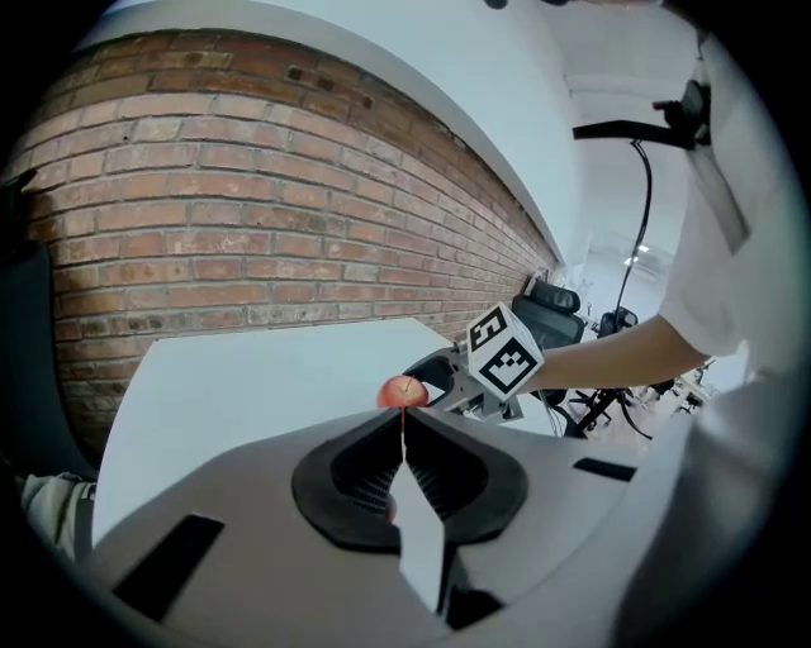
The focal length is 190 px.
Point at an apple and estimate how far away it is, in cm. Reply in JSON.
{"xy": [402, 392], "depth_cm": 25.5}
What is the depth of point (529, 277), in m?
1.601
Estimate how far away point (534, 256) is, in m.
1.491
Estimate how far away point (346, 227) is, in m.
0.463
